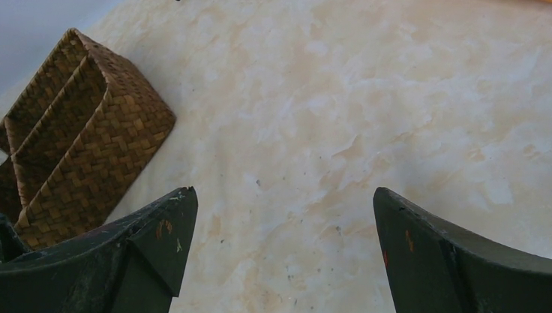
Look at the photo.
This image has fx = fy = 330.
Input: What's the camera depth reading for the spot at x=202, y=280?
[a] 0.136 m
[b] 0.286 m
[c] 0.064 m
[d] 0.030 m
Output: b
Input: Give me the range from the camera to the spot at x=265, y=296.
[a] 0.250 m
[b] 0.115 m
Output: a
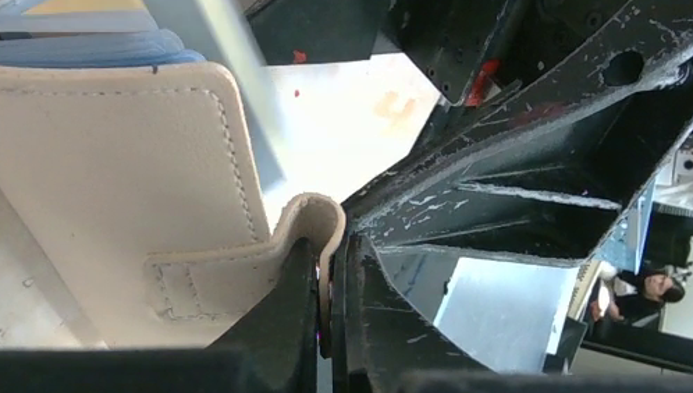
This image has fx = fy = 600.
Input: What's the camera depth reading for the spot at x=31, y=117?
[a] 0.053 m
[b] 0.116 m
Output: b
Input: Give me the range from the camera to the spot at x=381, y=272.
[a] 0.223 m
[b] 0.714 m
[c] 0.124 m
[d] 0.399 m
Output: c
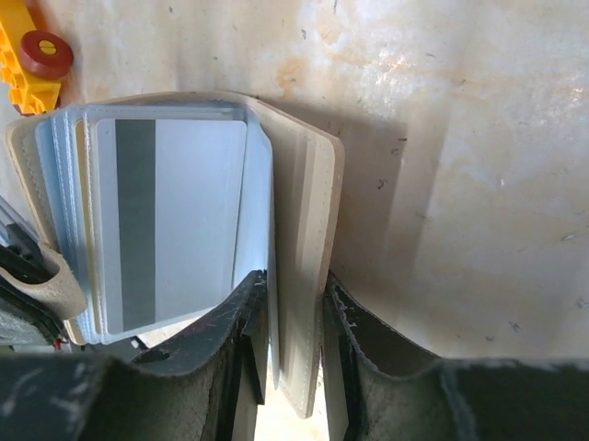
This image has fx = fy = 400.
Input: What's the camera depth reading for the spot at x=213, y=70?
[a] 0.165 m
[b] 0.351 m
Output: a
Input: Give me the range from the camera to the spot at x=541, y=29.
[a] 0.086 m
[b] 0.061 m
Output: a
